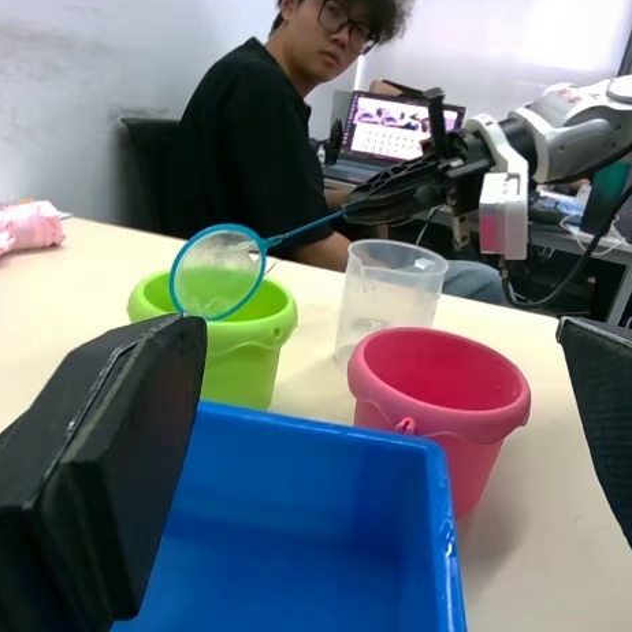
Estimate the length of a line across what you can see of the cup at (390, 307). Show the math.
True size: about 7.7 cm
Opposite edges: (343, 301), (434, 314)
Size in the image = sqrt((434 - 343)^2 + (314 - 301)^2) = 92 px
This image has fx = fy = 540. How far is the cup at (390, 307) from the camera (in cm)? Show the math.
Depth = focal length * true size / size in the image = 540 * 7.7 / 92 = 45.2 cm
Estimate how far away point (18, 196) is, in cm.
79.1
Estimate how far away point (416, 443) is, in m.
0.263
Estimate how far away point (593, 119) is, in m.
0.390
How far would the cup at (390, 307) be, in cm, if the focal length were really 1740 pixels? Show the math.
Depth = focal length * true size / size in the image = 1740 * 7.7 / 92 = 145.6 cm
